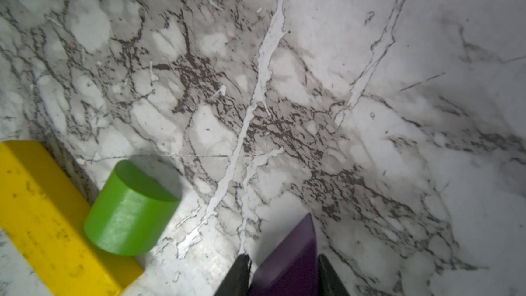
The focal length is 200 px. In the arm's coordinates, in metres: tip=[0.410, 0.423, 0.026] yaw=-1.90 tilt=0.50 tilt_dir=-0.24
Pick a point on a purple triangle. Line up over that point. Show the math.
Purple triangle: pixel (290, 284)
Going straight down, the gripper lands at: (284, 269)
Offset right in the picture ~ 0.003 m
Offset up in the picture ~ 0.005 m, after correcting for the viewing angle (in raw pixels, the point is below the landing spot)
Picture right, in the arm's axes = (cos(yaw), sin(yaw)) = (cos(-1.90), sin(-1.90)) = (-0.323, -0.946)
Picture up, in the arm's axes = (-sin(yaw), cos(yaw)) = (0.946, -0.323)
Move = offset right * picture right + offset up * picture up = 0.003 * (-0.323, -0.946) + 0.005 * (0.946, -0.323) = (0.004, -0.004) m
New position = tip + move = (0.410, 0.423) + (0.004, -0.004) = (0.414, 0.419) m
Distance to move = sqrt(0.004**2 + (-0.004)**2) = 0.006 m
Lined up before the move (within 0.02 m)? 0.006 < 0.02, so yes
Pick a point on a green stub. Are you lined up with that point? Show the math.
Green stub: pixel (130, 209)
Going straight down, the gripper lands at: (284, 269)
Offset right in the picture ~ -0.069 m
Offset up in the picture ~ 0.026 m
Picture right, in the arm's axes = (cos(yaw), sin(yaw)) = (cos(-1.90), sin(-1.90)) = (-0.323, -0.946)
Picture up, in the arm's axes = (-sin(yaw), cos(yaw)) = (0.946, -0.323)
Move = offset right * picture right + offset up * picture up = -0.069 * (-0.323, -0.946) + 0.026 * (0.946, -0.323) = (0.047, 0.057) m
New position = tip + move = (0.410, 0.423) + (0.047, 0.057) = (0.457, 0.480) m
Distance to move = sqrt(0.047**2 + 0.057**2) = 0.074 m
Lined up (within 0.02 m)? 0.074 >= 0.02, so no
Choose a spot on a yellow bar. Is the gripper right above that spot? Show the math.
Yellow bar: pixel (51, 222)
Going straight down, the gripper lands at: (284, 269)
Offset right in the picture ~ -0.109 m
Offset up in the picture ~ 0.019 m
Picture right, in the arm's axes = (cos(yaw), sin(yaw)) = (cos(-1.90), sin(-1.90)) = (-0.323, -0.946)
Picture up, in the arm's axes = (-sin(yaw), cos(yaw)) = (0.946, -0.323)
Move = offset right * picture right + offset up * picture up = -0.109 * (-0.323, -0.946) + 0.019 * (0.946, -0.323) = (0.053, 0.097) m
New position = tip + move = (0.410, 0.423) + (0.053, 0.097) = (0.463, 0.520) m
Distance to move = sqrt(0.053**2 + 0.097**2) = 0.111 m
Lined up (within 0.02 m)? 0.111 >= 0.02, so no
